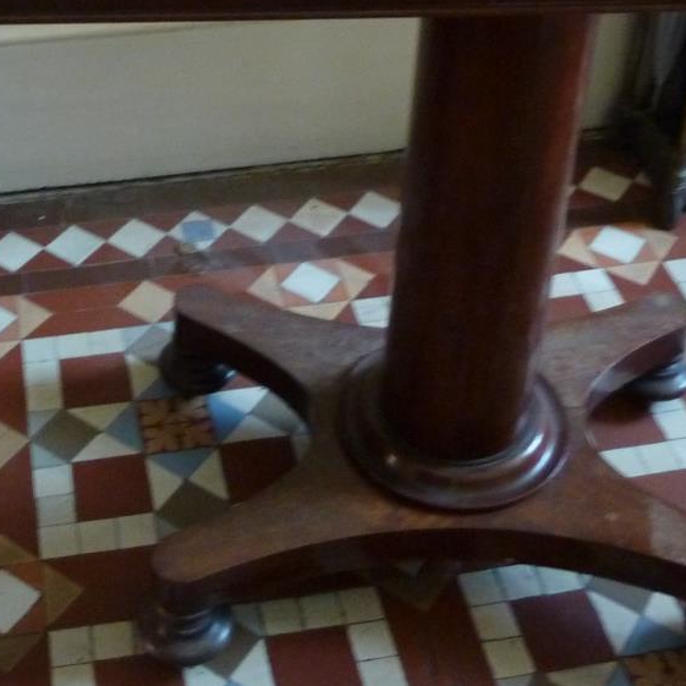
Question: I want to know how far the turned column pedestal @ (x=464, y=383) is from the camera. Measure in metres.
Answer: The range from the camera to the turned column pedestal @ (x=464, y=383) is 1.42 m.

